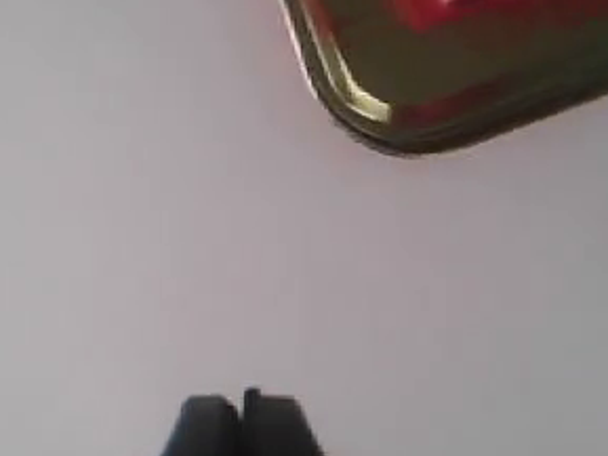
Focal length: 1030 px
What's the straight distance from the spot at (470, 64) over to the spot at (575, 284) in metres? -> That's roughly 0.060 m.
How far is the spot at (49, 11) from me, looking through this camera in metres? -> Depth: 0.217 m.
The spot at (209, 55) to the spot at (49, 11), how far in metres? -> 0.036 m or so.
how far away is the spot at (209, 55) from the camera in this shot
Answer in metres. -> Looks like 0.224 m.
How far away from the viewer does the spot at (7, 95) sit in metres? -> Maybe 0.221 m.
